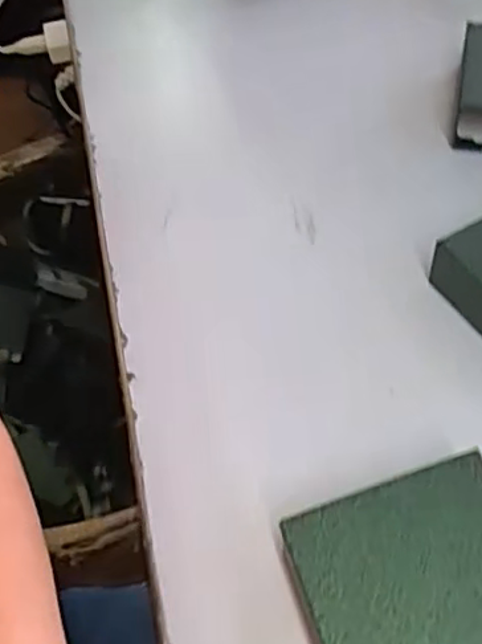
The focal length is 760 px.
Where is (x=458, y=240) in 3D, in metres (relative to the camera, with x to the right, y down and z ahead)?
(0.116, -0.044, 0.398)

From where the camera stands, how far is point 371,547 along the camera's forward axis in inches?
11.97

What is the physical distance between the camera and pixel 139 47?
2.028 feet

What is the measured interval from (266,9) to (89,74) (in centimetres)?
15.8

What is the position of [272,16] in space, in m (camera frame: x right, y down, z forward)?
(0.024, -0.237, 0.579)

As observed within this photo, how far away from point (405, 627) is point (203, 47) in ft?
1.530

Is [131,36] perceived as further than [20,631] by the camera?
Yes

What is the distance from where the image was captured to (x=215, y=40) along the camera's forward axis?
0.595 metres

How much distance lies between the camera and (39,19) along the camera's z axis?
61.7 cm

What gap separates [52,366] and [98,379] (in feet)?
0.174

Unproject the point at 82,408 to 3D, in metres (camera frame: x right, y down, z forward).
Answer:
(-0.176, 0.096, 0.857)

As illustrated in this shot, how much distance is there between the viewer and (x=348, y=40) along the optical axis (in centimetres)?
56.0

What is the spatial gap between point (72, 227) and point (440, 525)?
2.377 ft

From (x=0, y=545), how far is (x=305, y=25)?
433mm

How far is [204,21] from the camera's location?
0.598 meters

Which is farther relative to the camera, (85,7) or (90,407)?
(90,407)

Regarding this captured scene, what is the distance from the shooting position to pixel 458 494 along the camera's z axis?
1.037 ft

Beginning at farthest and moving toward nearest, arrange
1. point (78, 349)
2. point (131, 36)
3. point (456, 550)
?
1. point (78, 349)
2. point (131, 36)
3. point (456, 550)

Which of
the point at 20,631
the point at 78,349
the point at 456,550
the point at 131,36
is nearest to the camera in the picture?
the point at 20,631

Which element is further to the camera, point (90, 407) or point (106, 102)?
point (90, 407)

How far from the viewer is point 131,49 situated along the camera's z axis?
0.620m

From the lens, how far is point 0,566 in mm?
299
